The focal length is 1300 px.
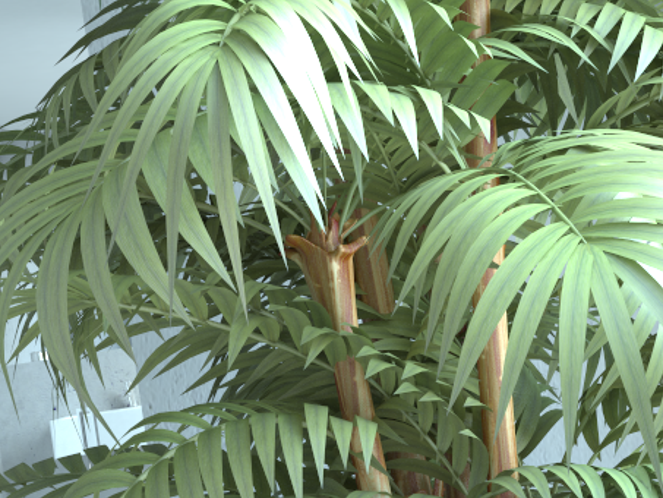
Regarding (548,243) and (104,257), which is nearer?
(548,243)

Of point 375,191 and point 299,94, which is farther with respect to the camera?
point 375,191

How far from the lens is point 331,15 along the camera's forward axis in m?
0.62

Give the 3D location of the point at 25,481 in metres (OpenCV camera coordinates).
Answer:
(-0.24, 0.18, 1.03)

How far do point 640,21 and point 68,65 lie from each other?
135 centimetres

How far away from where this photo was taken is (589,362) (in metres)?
1.24

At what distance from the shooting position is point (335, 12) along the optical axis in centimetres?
62

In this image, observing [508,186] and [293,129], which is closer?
[293,129]

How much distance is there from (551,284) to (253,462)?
1.75 ft

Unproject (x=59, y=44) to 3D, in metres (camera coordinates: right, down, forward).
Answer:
(-0.43, -0.32, 2.08)

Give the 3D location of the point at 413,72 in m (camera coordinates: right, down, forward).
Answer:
(0.06, -0.12, 0.90)

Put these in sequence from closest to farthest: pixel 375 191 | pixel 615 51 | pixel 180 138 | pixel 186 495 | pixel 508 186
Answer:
pixel 180 138 < pixel 508 186 < pixel 186 495 < pixel 615 51 < pixel 375 191

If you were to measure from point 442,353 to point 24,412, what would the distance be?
1612 millimetres

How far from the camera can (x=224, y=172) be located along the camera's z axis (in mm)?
532

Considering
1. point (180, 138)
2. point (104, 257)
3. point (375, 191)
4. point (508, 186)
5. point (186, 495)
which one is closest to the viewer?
point (180, 138)

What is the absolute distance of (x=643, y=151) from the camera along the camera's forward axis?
0.61 m

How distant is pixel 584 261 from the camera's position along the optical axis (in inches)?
20.7

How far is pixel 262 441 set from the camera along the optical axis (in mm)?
810

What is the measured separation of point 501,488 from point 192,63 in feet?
1.53

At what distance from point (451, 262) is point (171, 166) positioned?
133mm

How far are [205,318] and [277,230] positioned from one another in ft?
1.23

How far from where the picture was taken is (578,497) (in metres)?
0.81

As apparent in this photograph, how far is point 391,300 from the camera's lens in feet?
3.26
